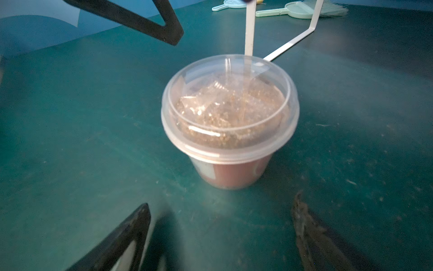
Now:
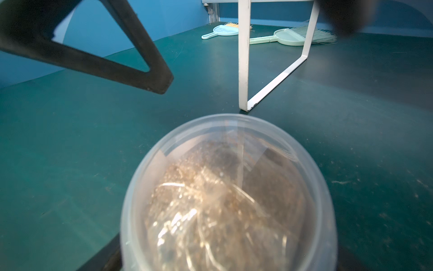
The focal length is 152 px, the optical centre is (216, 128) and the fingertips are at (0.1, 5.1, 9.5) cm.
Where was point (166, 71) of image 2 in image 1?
[178, 26]
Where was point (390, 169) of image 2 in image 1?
[366, 118]
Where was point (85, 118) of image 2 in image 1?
[109, 76]
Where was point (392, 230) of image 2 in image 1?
[355, 154]
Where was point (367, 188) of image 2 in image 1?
[343, 129]
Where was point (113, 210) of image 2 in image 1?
[142, 136]
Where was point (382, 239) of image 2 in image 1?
[346, 159]
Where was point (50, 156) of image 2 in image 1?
[85, 102]
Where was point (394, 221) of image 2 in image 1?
[359, 149]
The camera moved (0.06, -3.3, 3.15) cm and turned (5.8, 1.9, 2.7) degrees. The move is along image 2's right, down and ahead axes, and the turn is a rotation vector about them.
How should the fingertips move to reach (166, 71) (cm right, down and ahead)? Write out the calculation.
Same point in image 1: (178, 26)
Lens distortion: small, but non-square pixels can throw off triangulation
Depth ≈ 9.8 cm
Right of the camera ≈ -3.2 cm
Down from the camera ≈ -3.4 cm
Offset = (right, down, depth) − fingertips = (-3.2, -3.4, 9.8) − (0.1, 5.1, 9.5) = (-3.3, -8.5, 0.3) cm
Between the fingers? no
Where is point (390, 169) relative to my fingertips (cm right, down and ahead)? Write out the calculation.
Same point in image 1: (366, 118)
Lens distortion: small
Corrected for the turn = (366, 118) rotated by (-5.8, -1.9, -2.7) degrees = (356, 127)
Parallax in y = 127 − 169 = -42 px
Pixels from centre = 127 − 128 = -1 px
Depth = (focal length × move down − pixels from centre × move ahead) ÷ parallax = (152 × (-3.3) − (-1) × 3.15) ÷ (-42) = (-501.6 − (-3.15)) ÷ (-42) = -498.45 ÷ (-42) = 11.9 cm
Right of the camera ≈ 13.7 cm
Down from the camera ≈ 3.0 cm
Offset = (right, down, depth) − fingertips = (13.7, 3.0, 11.9) − (0.1, 5.1, 9.5) = (13.6, -2.1, 2.4) cm
Between the fingers? no
